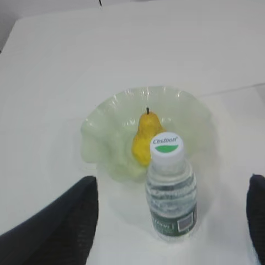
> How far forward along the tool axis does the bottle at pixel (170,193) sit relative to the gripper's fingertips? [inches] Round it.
5
